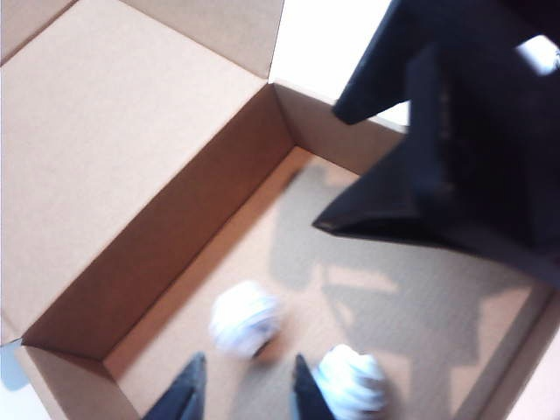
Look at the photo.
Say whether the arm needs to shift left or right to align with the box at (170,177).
Left for the box at (170,177).
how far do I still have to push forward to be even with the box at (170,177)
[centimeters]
Estimated 14 cm.
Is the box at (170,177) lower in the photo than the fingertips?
No.
